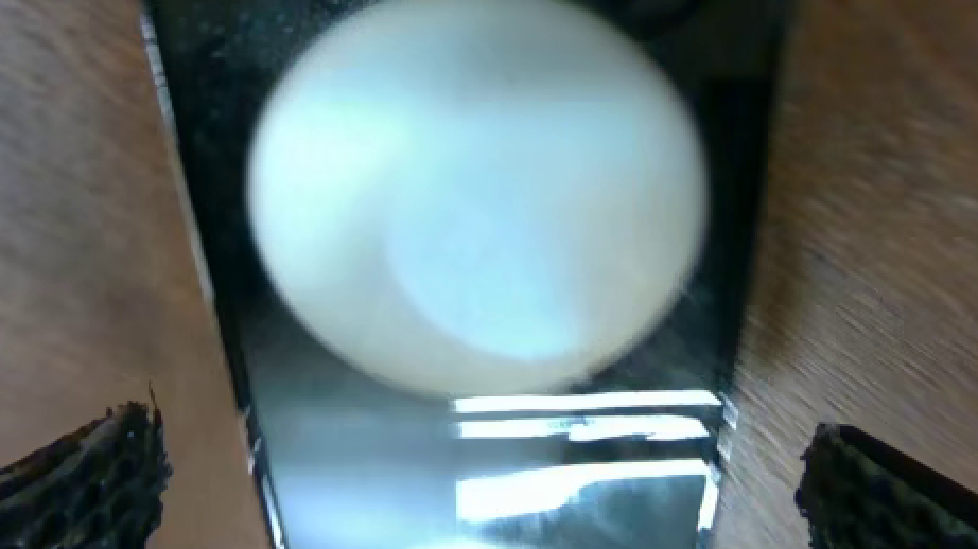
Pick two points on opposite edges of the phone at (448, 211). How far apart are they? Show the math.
True span: about 7.5 cm
Edge pixels: (191, 211), (756, 211)
Apparent span = 756 - 191 = 565 px
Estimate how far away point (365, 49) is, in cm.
8.1
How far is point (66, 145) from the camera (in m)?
0.089
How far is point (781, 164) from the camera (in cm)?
9.1
